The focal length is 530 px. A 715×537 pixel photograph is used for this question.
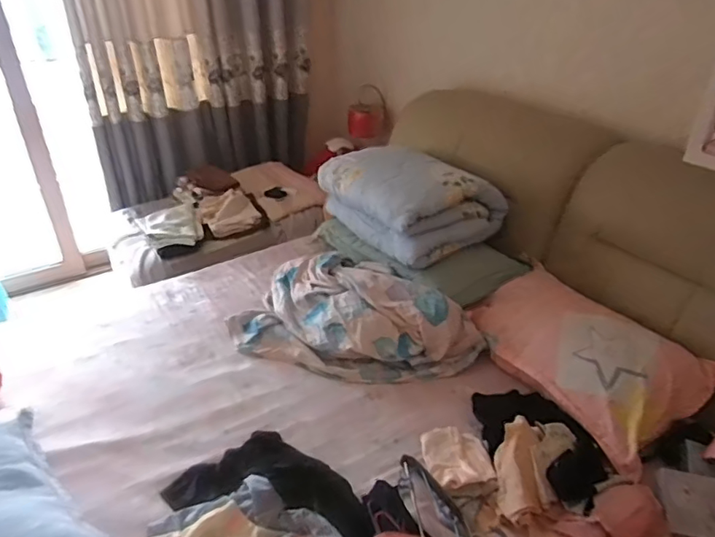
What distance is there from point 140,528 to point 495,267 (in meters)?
1.302

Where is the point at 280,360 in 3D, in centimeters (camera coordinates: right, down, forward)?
(-23.2, 27.8, 161.4)

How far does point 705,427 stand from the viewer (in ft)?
4.592

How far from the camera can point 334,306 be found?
168.6cm

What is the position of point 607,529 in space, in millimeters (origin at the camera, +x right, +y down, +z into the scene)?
(537, 559, 1155)

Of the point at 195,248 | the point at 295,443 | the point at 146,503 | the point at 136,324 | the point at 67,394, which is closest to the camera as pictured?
the point at 146,503

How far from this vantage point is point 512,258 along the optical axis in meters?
1.872

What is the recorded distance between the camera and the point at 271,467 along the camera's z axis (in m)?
1.259

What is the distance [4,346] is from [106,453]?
2.739ft

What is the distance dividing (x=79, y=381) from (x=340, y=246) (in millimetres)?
1007

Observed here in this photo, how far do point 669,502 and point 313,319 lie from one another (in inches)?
40.94

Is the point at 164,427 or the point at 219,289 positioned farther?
the point at 219,289

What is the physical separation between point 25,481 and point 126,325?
73.5cm

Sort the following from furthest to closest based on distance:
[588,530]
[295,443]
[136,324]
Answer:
[136,324], [295,443], [588,530]

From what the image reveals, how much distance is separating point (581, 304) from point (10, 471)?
4.873 feet

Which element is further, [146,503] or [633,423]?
[633,423]

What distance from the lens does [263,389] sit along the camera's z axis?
1.531 meters

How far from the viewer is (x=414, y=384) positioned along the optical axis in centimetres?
153.6

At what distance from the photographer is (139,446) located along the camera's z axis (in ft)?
4.429

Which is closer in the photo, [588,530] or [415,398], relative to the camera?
[588,530]

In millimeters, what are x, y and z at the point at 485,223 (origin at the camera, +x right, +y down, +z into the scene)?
(437, -153, 1830)

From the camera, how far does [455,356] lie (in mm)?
1620

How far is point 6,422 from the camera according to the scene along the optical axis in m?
1.265
